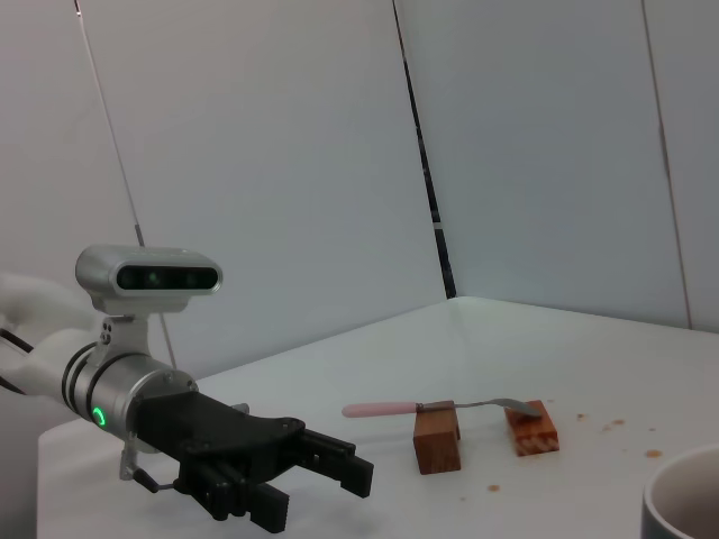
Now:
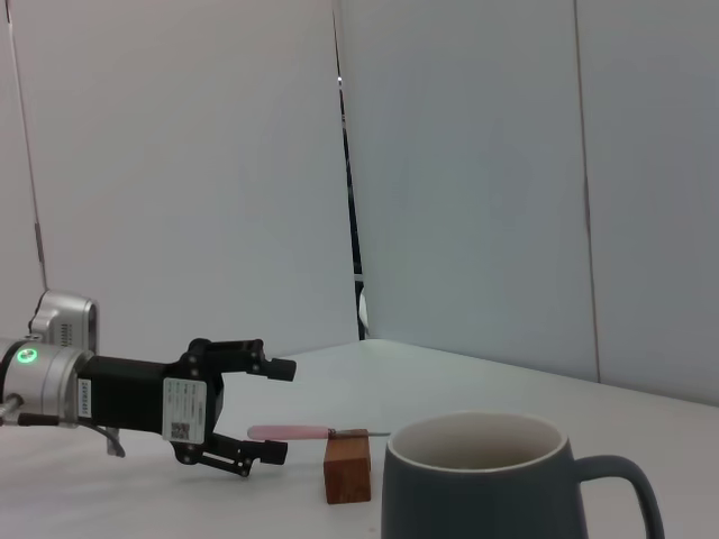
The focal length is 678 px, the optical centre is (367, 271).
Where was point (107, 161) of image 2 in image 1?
[188, 159]
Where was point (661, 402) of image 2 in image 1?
out of view
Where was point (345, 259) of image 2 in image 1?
[423, 223]
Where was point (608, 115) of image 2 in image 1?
[676, 54]
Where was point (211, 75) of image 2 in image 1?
[273, 61]
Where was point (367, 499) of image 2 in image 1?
[458, 468]
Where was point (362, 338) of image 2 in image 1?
[449, 297]
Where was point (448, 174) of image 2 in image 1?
[517, 129]
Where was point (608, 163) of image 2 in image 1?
[680, 104]
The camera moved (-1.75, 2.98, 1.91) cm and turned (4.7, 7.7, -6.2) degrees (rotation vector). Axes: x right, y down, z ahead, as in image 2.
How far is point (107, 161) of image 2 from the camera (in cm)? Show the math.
Same point in image 1: (188, 159)
Lens distortion: small
Corrected for the turn = (188, 159) rotated by (-4.7, -7.7, 6.2) degrees = (100, 188)
Parallax in y = 188 - 161 = 27 px
Pixels from centre = 188 - 271 = -83 px
Depth = (focal length * move down - pixels from centre * move ahead) / parallax = (678 * 2.98 - (-83) * 1.91) / 27 = (2020.44 - (-158.53)) / 27 = 2178.97 / 27 = 80.7 cm
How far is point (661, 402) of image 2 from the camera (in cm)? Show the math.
Same point in image 1: out of view, so can't triangulate
Depth ≈ 61.4 cm
